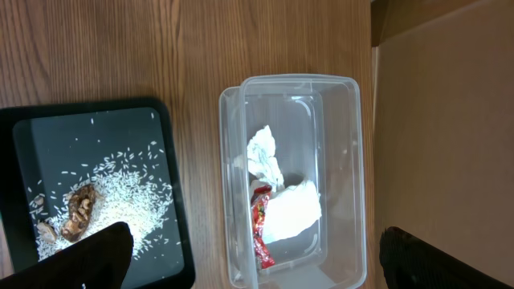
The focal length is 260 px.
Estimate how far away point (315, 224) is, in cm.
48.5
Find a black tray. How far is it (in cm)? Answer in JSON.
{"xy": [29, 165], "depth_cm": 31.1}
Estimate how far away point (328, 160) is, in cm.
46.2
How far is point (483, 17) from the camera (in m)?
0.395
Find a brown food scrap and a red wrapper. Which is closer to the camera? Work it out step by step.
Brown food scrap: pixel (83, 199), depth ≈ 32.0 cm
Red wrapper: pixel (263, 192), depth ≈ 37.9 cm
Comparison: 32.0 < 37.9
Answer: brown food scrap
